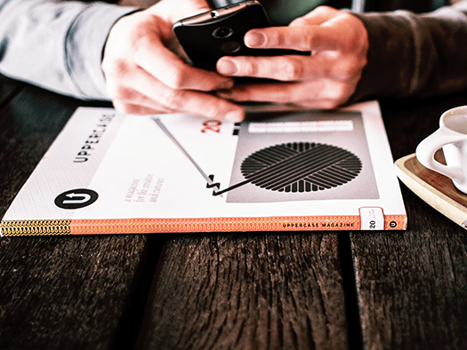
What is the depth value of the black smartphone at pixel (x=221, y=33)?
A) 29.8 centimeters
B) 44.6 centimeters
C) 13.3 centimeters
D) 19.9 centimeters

B

